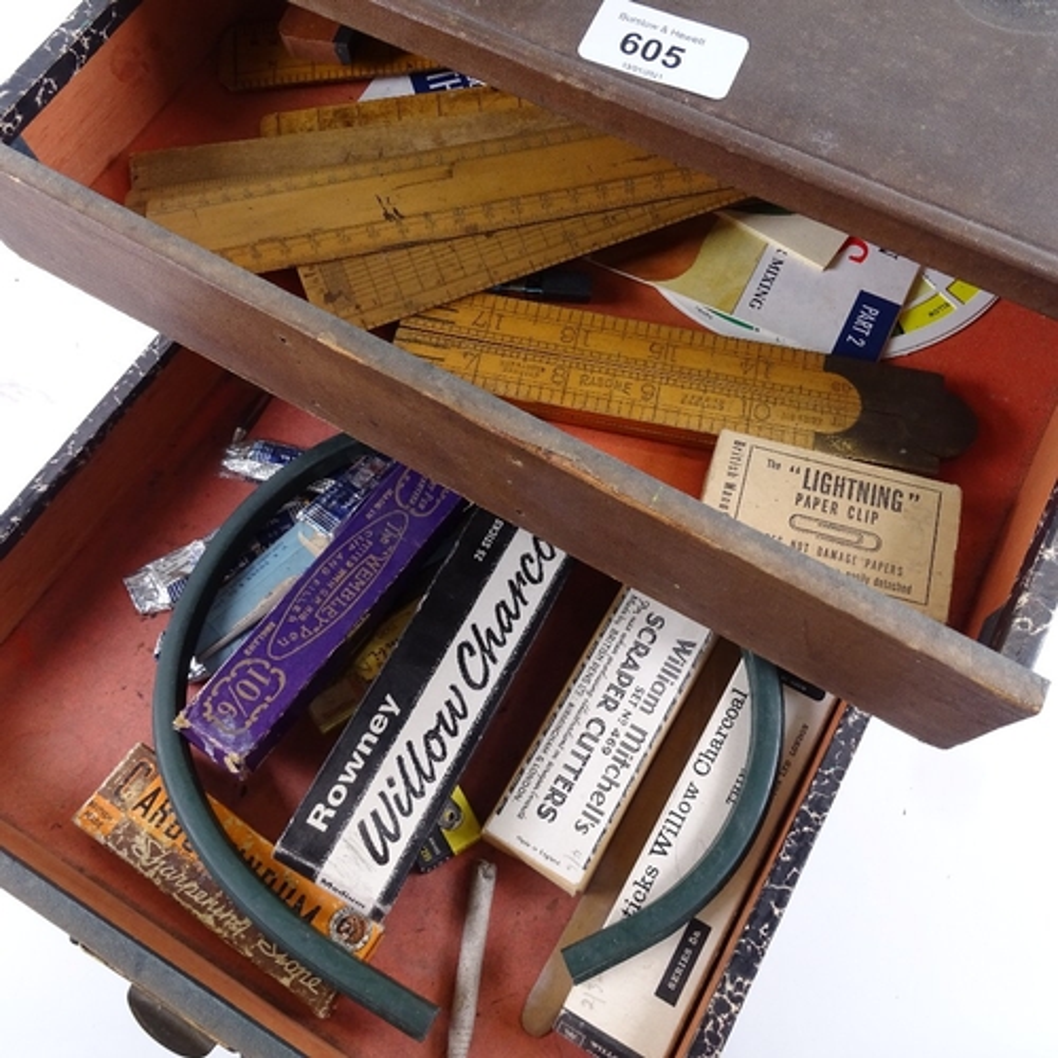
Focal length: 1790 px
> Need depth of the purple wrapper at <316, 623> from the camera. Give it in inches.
The depth is 21.5 in.
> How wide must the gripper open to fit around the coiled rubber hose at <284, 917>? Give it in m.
The coiled rubber hose at <284, 917>: about 0.172 m.
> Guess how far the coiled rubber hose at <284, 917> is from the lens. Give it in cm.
Maybe 51.2 cm.
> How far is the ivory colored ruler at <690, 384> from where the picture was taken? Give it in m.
I'd estimate 0.527 m.
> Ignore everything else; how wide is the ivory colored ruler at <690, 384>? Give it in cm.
Around 3.2 cm across.
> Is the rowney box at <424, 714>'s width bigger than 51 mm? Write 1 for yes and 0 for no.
0
